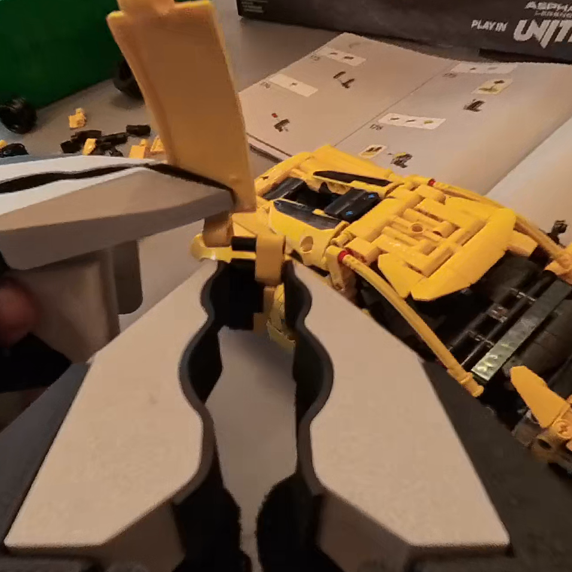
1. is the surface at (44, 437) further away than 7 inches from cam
No
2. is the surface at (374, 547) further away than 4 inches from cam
No
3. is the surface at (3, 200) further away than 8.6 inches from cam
No
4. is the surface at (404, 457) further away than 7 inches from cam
No
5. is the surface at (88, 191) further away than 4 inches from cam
Yes
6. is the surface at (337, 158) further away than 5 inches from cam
Yes
